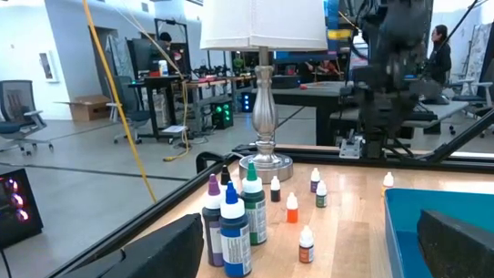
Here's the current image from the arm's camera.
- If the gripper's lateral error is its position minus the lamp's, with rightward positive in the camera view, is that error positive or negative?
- positive
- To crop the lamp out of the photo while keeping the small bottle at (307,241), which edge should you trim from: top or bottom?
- top
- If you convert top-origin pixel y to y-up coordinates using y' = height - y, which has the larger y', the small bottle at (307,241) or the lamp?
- the lamp
